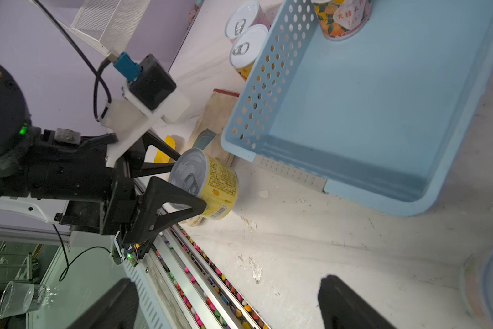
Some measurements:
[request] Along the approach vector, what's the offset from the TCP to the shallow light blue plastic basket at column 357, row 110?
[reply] The axial distance from the jaws to the shallow light blue plastic basket at column 357, row 110 is 20.4 centimeters.
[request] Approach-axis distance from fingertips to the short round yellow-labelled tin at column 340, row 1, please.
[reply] The short round yellow-labelled tin at column 340, row 1 lies ahead of the gripper tips, along the gripper axis, by 25.8 centimeters.
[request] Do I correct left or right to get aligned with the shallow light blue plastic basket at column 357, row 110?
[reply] The shallow light blue plastic basket at column 357, row 110 is positioned to the gripper's right.
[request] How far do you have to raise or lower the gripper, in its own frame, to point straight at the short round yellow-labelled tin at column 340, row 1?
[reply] The up/down move of the end effector in its own frame that lines it up with the short round yellow-labelled tin at column 340, row 1 is 14.3 centimeters up.
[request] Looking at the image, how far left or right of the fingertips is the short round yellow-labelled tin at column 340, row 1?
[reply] To be in line with the short round yellow-labelled tin at column 340, row 1, the fingertips should slide 14.1 centimeters to the right.
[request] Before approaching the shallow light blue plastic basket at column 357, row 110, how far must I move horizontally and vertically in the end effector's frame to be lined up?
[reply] The alignment correction needed for the shallow light blue plastic basket at column 357, row 110 in the tool frame is 16.2 centimeters to the right and 3.0 centimeters up.
